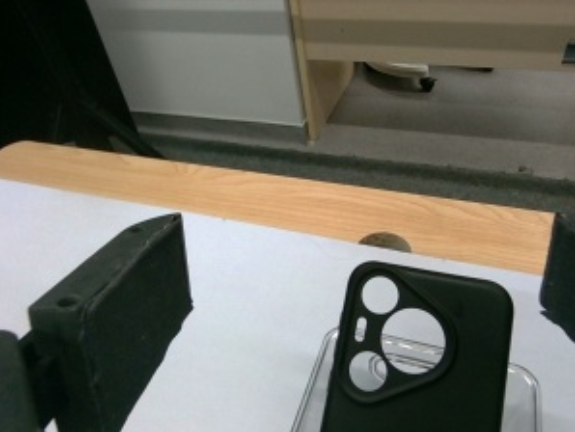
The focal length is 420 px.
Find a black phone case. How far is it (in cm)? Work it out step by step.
Pixel: (442, 404)
Opposite edges: (337, 348), (505, 369)
Apparent size = √((505 - 337)² + (369 - 348)²) = 169 px
Physical size ≈ 7.5 cm
Distance = focal length × physical size / apparent size = 420 × 7.5 / 169 = 18.6 cm
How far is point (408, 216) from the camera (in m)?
0.40
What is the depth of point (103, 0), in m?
1.47
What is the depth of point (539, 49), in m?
1.18
